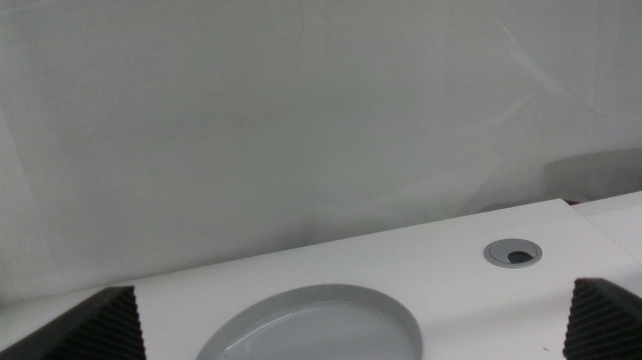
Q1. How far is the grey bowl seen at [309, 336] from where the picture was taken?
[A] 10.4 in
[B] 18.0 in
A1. B

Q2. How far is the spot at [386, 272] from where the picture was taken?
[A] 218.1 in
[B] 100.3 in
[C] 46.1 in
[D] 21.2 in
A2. D

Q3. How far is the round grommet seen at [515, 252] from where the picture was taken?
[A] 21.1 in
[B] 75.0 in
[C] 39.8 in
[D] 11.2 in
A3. A

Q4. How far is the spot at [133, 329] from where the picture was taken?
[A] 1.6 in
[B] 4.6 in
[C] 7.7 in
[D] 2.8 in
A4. B

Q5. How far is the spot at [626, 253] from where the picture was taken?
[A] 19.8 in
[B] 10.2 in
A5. A

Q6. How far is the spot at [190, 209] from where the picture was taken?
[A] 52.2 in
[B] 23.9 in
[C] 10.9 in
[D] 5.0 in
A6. B

